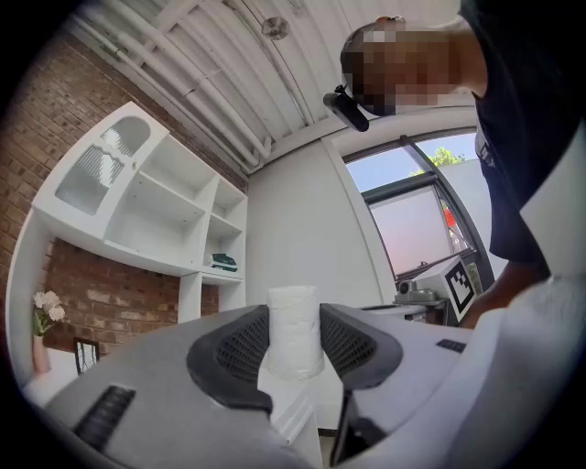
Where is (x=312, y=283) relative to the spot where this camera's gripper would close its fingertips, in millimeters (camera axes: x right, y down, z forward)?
(124, 295, 842)

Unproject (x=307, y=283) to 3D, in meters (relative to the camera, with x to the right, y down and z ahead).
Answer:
(0.094, 0.354, 0.969)

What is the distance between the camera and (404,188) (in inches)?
46.19

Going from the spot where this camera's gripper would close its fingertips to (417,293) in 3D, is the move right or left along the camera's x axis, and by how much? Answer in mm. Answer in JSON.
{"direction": "right", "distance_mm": 165}

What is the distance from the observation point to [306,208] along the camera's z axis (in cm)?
121.9

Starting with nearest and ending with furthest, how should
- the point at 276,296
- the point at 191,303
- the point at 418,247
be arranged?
1. the point at 276,296
2. the point at 191,303
3. the point at 418,247

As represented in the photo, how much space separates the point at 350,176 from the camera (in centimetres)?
112.7

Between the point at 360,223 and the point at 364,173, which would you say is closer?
the point at 360,223

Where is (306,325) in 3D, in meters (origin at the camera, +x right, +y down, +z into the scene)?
(0.009, 0.071, 0.096)

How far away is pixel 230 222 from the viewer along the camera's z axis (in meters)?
1.053

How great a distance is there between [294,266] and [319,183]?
799 millimetres

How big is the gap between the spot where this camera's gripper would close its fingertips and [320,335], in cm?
3.5

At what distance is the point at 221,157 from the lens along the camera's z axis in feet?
4.561

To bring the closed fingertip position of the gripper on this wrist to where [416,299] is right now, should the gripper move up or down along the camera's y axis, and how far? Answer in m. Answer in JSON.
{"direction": "down", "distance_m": 0.038}

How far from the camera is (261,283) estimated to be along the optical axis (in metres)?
1.129

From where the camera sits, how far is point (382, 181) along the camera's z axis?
4.465 feet

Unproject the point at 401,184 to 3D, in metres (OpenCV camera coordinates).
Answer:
(1.124, -0.529, 1.188)

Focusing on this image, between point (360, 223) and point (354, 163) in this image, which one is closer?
point (360, 223)

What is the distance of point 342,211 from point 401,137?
5.108ft

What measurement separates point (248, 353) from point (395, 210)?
1.626m

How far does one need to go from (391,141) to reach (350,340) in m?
2.306

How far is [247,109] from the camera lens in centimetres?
124.1

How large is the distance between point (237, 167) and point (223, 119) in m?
0.618

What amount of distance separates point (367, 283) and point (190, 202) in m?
1.133

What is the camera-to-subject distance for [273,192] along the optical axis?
149.9cm

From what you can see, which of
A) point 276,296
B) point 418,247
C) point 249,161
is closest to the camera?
point 276,296

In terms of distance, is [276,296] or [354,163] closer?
[276,296]
